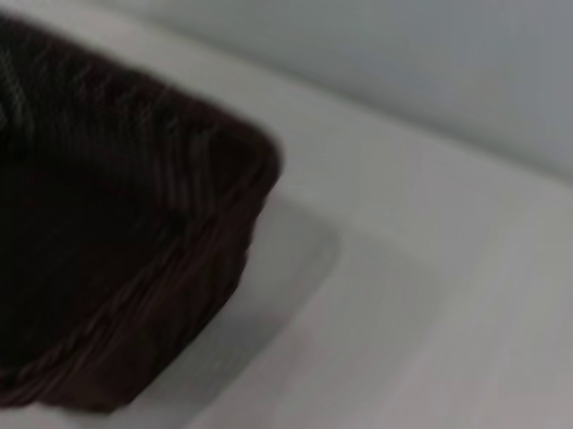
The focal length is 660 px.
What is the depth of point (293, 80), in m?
0.55
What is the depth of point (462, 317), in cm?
39.9
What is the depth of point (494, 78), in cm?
45.7
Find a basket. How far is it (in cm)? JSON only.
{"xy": [84, 216], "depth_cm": 44.1}
